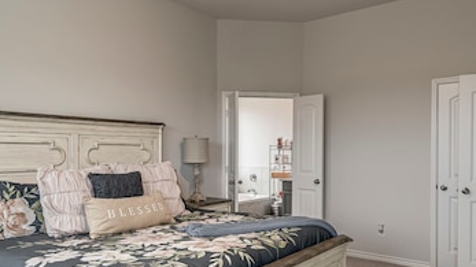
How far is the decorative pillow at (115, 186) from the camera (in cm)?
291.6
